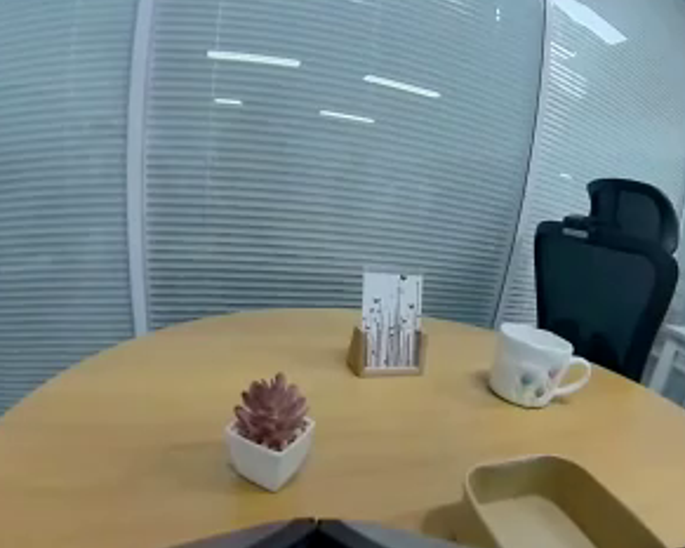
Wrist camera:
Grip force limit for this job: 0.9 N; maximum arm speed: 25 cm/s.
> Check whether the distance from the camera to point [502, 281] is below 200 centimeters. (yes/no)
Yes
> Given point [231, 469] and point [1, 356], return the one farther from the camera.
Of point [231, 469] and point [1, 356], the camera is farther from point [1, 356].
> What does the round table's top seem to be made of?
Light wood or wood laminate
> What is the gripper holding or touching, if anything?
Nothing
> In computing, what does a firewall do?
It monitors network traffic and blocks connections that its rules don't allow.
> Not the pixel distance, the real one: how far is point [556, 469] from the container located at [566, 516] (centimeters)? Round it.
distance from point [556, 469] to the container located at [566, 516] is roughly 4 centimeters
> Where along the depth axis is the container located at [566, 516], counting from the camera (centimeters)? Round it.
The z-distance from the camera to the container located at [566, 516] is 20 centimeters.
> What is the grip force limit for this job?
0.9 N
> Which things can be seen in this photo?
Table, potted succulent, card in a holder, mug, tan tray, office chair, blinds
